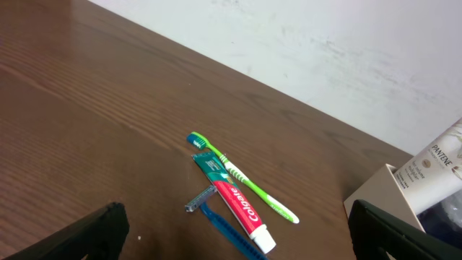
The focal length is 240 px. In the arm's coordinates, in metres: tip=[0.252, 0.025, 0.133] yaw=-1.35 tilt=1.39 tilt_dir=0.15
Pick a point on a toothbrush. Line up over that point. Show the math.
Toothbrush: at (196, 138)
Spot straight below the gripper: below the picture
Gap right in the picture: about 0.000 m
Gap up in the picture: about 0.204 m
Picture right, in the arm's axes = (cos(yaw), sin(yaw)) = (cos(-1.35), sin(-1.35)) = (0.219, -0.976)
Picture up, in the arm's axes = (-sin(yaw), cos(yaw)) = (0.976, 0.219)
Move = gap right * picture right + gap up * picture up = 0.000 * (0.219, -0.976) + 0.204 * (0.976, 0.219) = (0.199, 0.045) m
Goal = tip + move = (0.252, 0.025) + (0.199, 0.045) = (0.451, 0.070) m
Distance to move = sqrt(0.199^2 + 0.045^2) = 0.204 m
Already lined up (within 0.02 m)? 0.204 >= 0.02, so no
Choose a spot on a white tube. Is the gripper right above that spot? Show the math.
White tube: at (429, 176)
Spot straight below the gripper: below the picture
Gap right in the picture: about 0.242 m
Gap up in the picture: about 0.119 m
Picture right, in the arm's axes = (cos(yaw), sin(yaw)) = (cos(-1.35), sin(-1.35)) = (0.219, -0.976)
Picture up, in the arm's axes = (-sin(yaw), cos(yaw)) = (0.976, 0.219)
Move = gap right * picture right + gap up * picture up = 0.242 * (0.219, -0.976) + 0.119 * (0.976, 0.219) = (0.169, -0.210) m
Goal = tip + move = (0.252, 0.025) + (0.169, -0.210) = (0.421, -0.185) m
Distance to move = sqrt(0.169^2 + (-0.210)^2) = 0.270 m
Lined up (within 0.02 m)? 0.270 >= 0.02, so no
